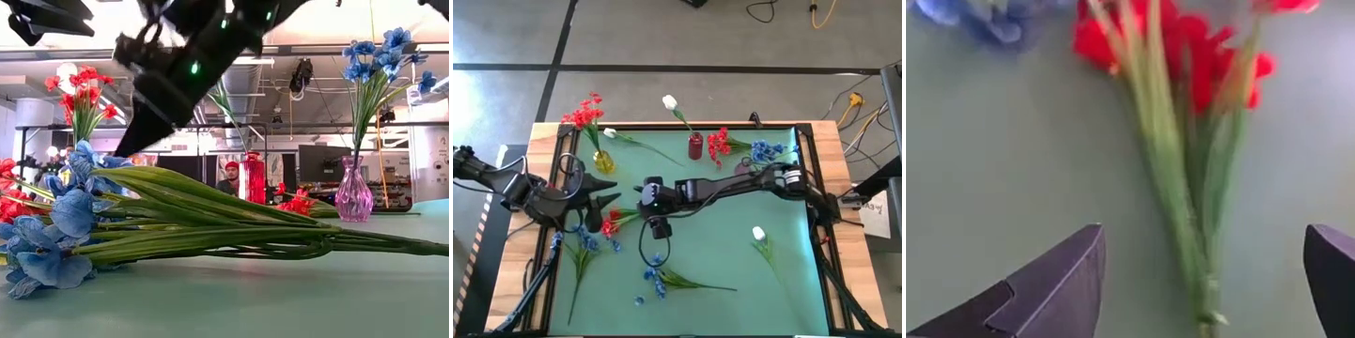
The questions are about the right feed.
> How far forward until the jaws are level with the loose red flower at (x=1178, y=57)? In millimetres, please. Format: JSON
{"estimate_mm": 118}
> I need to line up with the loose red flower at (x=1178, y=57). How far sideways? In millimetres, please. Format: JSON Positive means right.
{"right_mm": -9}
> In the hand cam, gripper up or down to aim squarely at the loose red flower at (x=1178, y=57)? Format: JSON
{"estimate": "up"}
